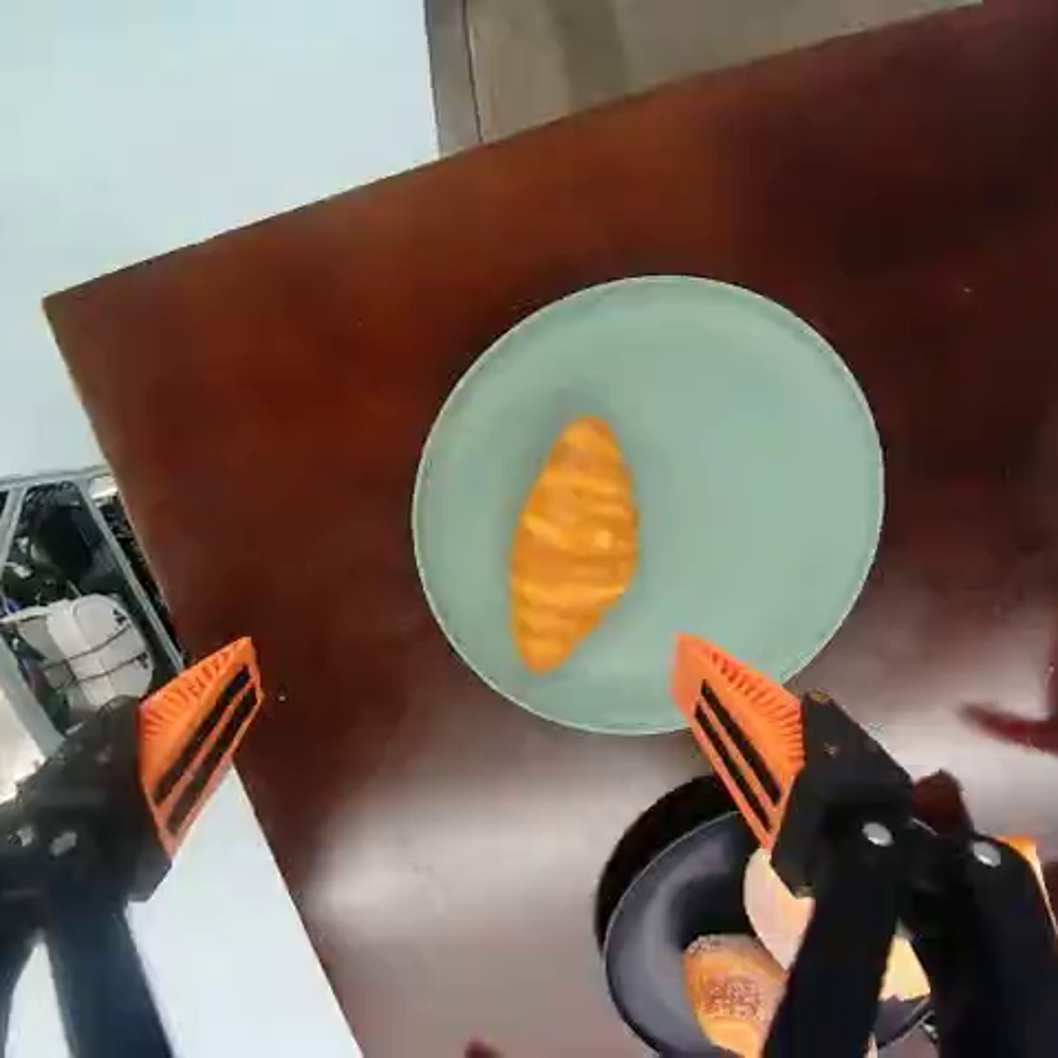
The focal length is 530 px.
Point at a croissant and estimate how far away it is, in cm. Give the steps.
Pixel: (576, 545)
Edges: (571, 422), (571, 651)
Span in the image = 651 - 422 = 229 px
Real span ≈ 12.6 cm
Distance = focal length * real span / span in the image = 530 * 12.6 / 229 = 29.2 cm
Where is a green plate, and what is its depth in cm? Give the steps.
Pixel: (765, 477)
Edges: (427, 603), (866, 401)
Span in the image = sqrt((866 - 427)^2 + (603 - 401)^2) = 483 px
Real span ≈ 26.0 cm
Distance = focal length * real span / span in the image = 530 * 26.0 / 483 = 28.5 cm
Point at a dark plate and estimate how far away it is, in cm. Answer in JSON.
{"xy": [649, 970], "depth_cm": 38.2}
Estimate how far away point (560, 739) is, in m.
0.347
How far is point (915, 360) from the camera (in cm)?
28.4
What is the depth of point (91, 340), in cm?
29.9
